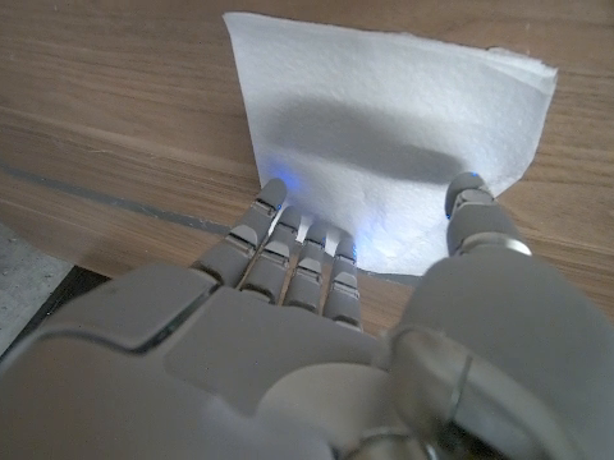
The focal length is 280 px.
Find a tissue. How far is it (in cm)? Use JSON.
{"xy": [390, 142], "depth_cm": 14.7}
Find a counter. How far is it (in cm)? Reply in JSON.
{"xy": [65, 102], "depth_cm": 21.2}
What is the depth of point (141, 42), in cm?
15.6
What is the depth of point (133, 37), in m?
0.155
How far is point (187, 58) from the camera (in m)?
0.153
